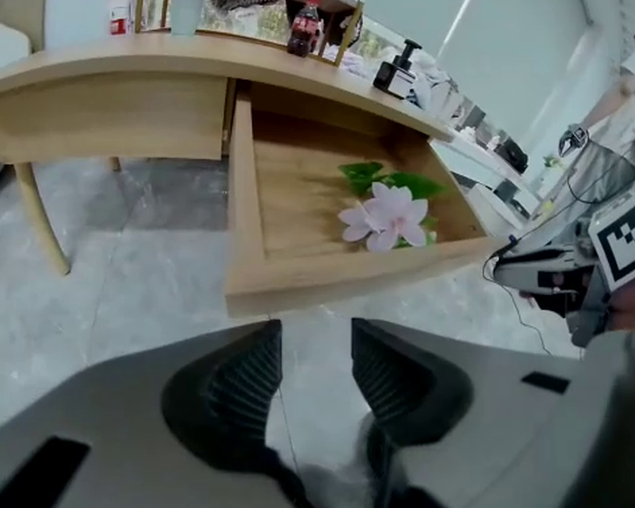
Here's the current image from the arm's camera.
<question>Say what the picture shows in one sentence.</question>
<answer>The picture shows a gripper facing a wooden desk whose open drawer has pink flowers inside.</answer>
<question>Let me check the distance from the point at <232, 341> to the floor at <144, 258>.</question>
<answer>0.533 m</answer>
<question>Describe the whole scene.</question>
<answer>A light wooden desk with a curved top stands on a grey tiled floor, and its open drawer holds pale pink flowers with green leaves. A bottle with a red label and a black pump dispenser are among the items on top. The dark ribbed fingers of a gripper are in the foreground, and part of another device with a black-and-white square marker is at the right.</answer>
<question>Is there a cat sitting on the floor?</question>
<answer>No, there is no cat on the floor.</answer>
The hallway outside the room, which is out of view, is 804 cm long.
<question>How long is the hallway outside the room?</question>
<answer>The hallway is 804 cm long.</answer>
